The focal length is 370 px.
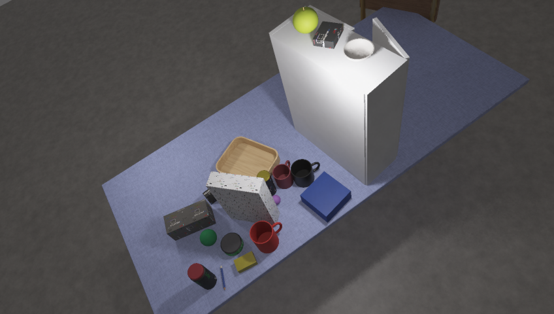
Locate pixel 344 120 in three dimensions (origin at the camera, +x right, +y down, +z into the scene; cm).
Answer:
(22.4, -12.0, 123.2)

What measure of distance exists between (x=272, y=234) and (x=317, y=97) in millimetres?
507

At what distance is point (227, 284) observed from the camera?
1.37m

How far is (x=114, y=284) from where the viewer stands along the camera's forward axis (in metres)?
2.16

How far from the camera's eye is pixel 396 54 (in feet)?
3.55

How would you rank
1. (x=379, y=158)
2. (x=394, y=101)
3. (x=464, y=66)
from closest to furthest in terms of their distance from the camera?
(x=394, y=101) < (x=379, y=158) < (x=464, y=66)

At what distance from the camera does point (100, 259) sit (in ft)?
7.43

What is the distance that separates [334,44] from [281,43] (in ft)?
0.60

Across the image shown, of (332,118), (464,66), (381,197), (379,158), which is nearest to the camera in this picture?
(332,118)

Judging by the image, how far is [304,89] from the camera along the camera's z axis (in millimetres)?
1315

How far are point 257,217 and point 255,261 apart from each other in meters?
0.16

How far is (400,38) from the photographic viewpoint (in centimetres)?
186.0

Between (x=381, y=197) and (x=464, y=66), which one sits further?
(x=381, y=197)

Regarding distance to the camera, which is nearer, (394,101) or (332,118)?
(394,101)

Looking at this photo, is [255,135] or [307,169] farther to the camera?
[255,135]

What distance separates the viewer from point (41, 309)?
2166 millimetres

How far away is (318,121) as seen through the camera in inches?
55.59

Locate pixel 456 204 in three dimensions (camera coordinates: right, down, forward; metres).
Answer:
(0.969, 0.255, 2.000)

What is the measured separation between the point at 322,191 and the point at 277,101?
0.57 metres

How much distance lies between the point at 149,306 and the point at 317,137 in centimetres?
135.4

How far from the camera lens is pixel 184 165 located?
1711mm

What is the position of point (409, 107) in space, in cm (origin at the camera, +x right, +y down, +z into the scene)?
(58.2, -21.6, 162.7)

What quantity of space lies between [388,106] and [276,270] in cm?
119.8
